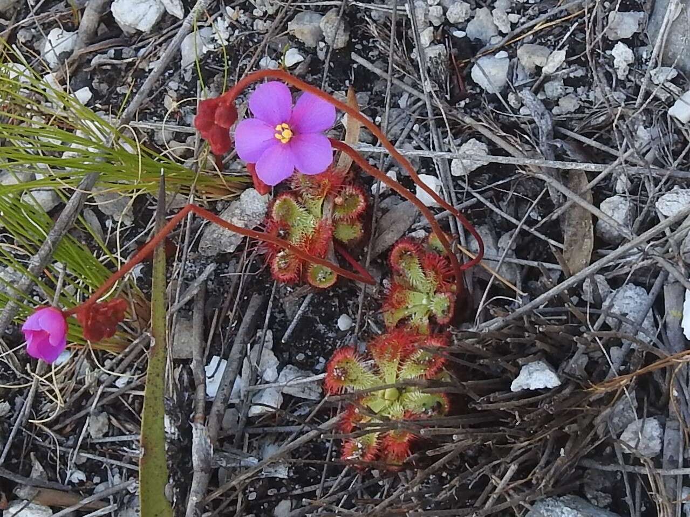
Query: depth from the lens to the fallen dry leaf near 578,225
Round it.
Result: 26 centimetres
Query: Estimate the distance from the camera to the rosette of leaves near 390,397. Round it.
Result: 25 centimetres
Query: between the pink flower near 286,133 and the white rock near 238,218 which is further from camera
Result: the white rock
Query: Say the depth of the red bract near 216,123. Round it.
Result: 22 centimetres
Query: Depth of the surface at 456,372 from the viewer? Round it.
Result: 25 centimetres
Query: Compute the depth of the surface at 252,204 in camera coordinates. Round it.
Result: 28 centimetres
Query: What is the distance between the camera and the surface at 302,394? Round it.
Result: 27 centimetres
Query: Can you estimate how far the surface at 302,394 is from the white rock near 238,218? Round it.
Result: 5 centimetres
